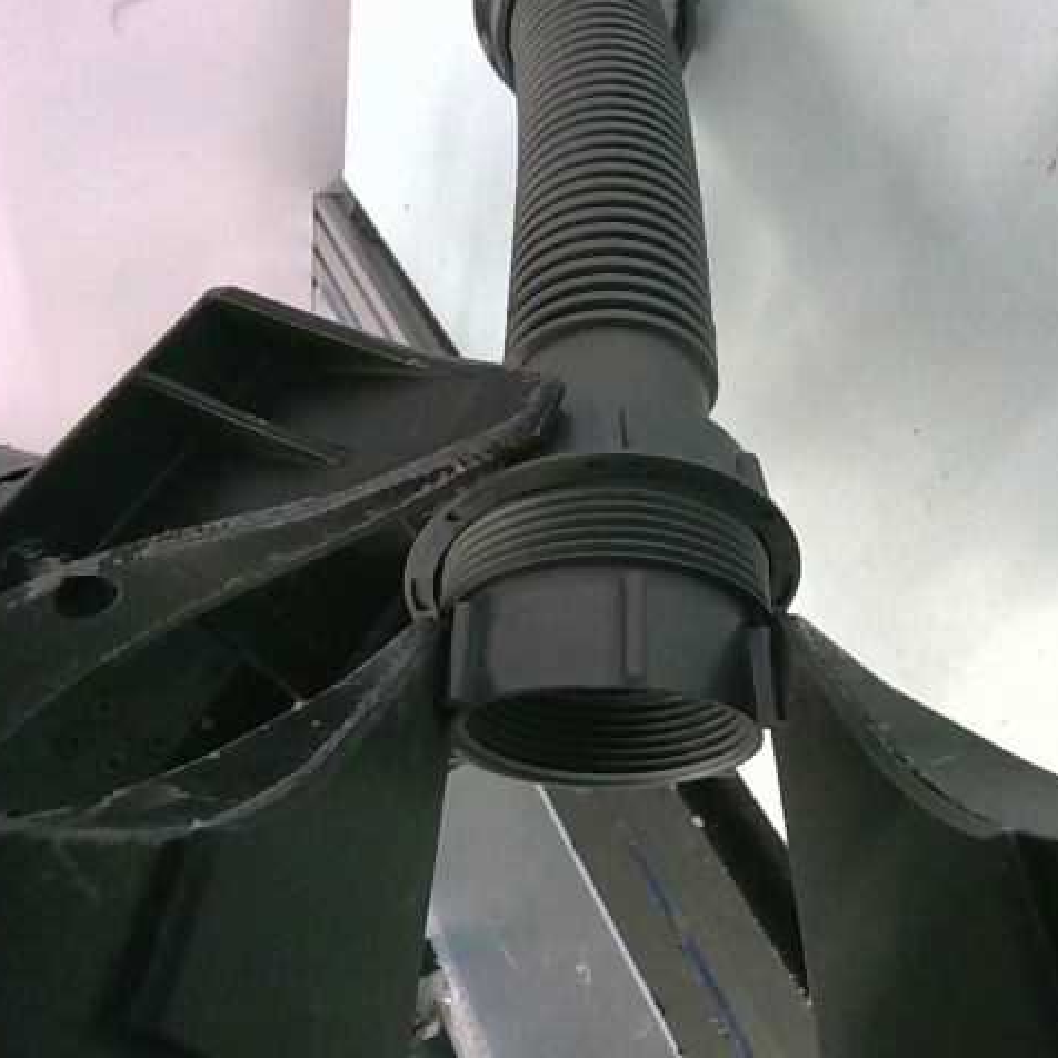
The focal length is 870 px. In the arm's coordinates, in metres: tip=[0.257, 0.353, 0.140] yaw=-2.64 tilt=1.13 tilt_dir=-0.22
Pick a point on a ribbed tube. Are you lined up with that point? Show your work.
Ribbed tube: at (607, 230)
Where the gripper would land if lowered vertically: (1030, 515)
Error right in the picture ≈ -0.039 m
Error up in the picture ≈ 0.066 m
Picture right, in the arm's axes = (cos(yaw), sin(yaw)) = (cos(-2.64), sin(-2.64)) = (-0.877, -0.481)
Picture up, in the arm's axes = (-sin(yaw), cos(yaw)) = (0.481, -0.877)
Move = error right × picture right + error up × picture up = -0.039 × (-0.877, -0.481) + 0.066 × (0.481, -0.877) = (0.066, -0.039) m
Goal = tip + move = (0.257, 0.353) + (0.066, -0.039) = (0.323, 0.314) m
Length of the move = √(0.066² + (-0.039)²) = 0.077 m
Lined up (within 0.02 m)? 0.077 ≥ 0.02, so no
